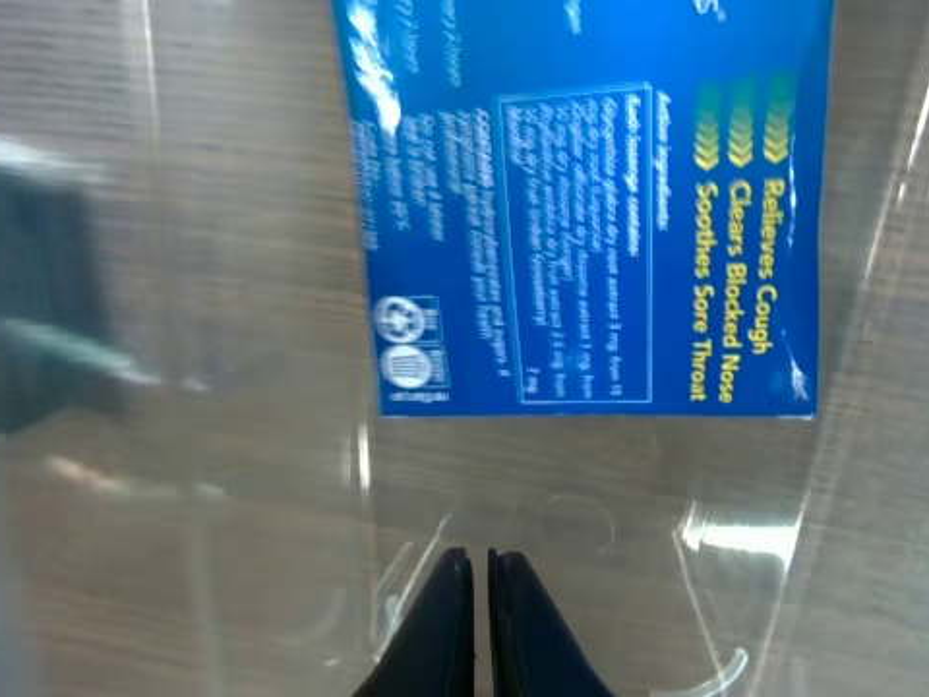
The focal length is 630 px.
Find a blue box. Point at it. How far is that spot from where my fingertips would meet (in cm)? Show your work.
Where the fingertips would meet: pixel (494, 576), depth ≈ 9.5 cm
Blue box: pixel (589, 132), depth ≈ 9.8 cm
Ahead = object depth - fingertip depth = 9.8 - 9.5 = 0.3 cm
Right of the fingertips ≈ 1.5 cm
Down from the fingertips ≈ -6.8 cm
Total distance = sqrt(ahead^2 + right^2 + down^2) = sqrt(0.3^2 + 1.5^2 + (-6.8)^2) = 7.0 cm
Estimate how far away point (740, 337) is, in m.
0.11
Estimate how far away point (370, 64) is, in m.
0.10
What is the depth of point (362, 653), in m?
0.19
